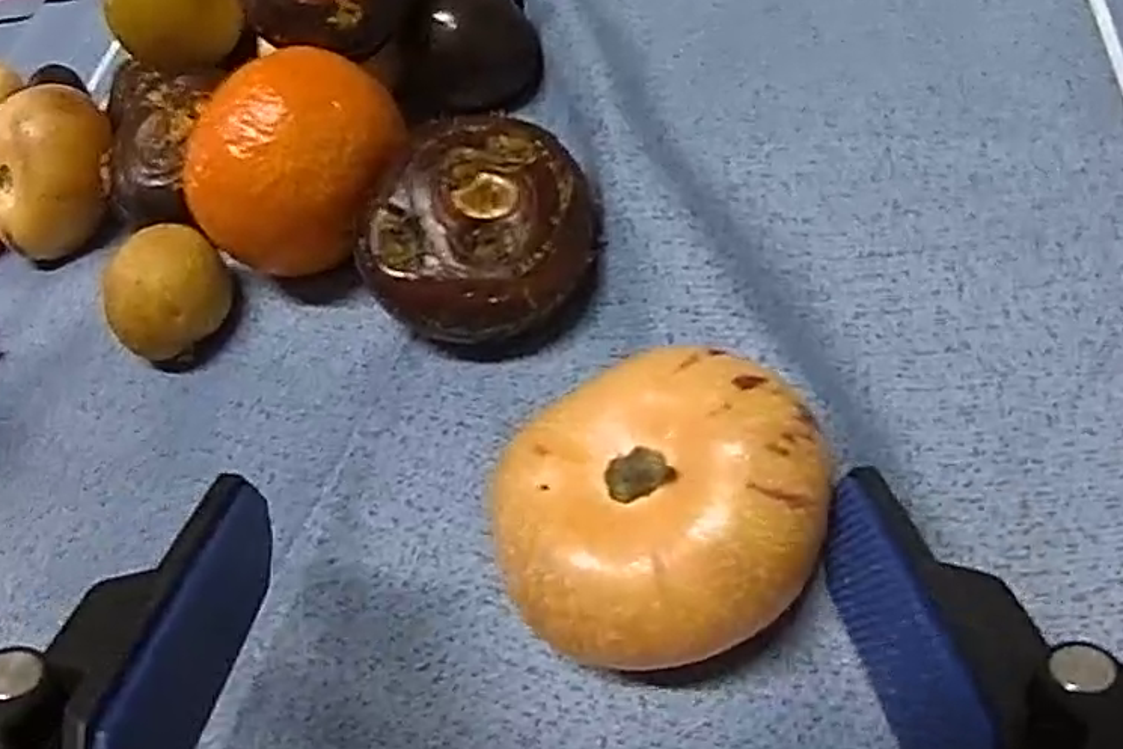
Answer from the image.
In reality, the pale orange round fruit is 0.045 meters wide.
